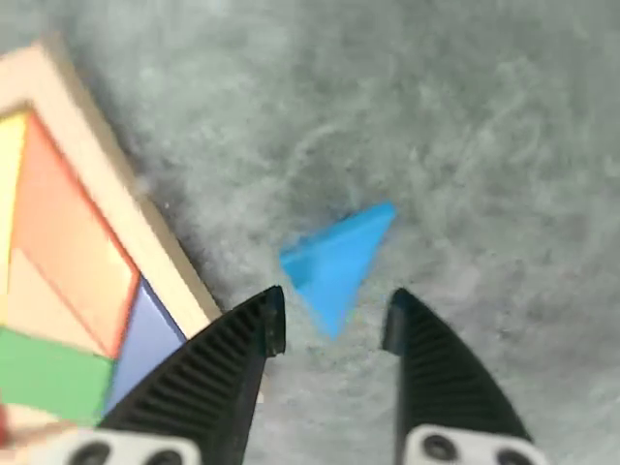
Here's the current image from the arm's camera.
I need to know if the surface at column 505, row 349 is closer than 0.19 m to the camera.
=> yes
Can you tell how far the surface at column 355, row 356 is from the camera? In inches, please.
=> 6.0
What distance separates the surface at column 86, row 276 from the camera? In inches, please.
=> 5.0
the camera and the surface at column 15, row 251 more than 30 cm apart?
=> no
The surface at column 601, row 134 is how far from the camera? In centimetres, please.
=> 11.3
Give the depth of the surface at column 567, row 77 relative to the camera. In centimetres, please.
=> 10.7
